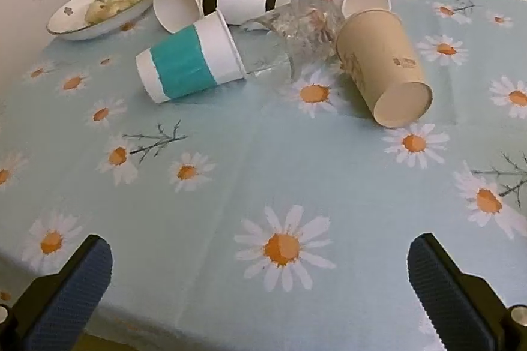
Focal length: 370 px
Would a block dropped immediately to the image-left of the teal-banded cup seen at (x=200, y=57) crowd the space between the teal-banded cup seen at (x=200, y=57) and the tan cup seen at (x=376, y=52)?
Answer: No
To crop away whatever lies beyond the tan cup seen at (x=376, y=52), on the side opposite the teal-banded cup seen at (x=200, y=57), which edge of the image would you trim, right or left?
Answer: Right
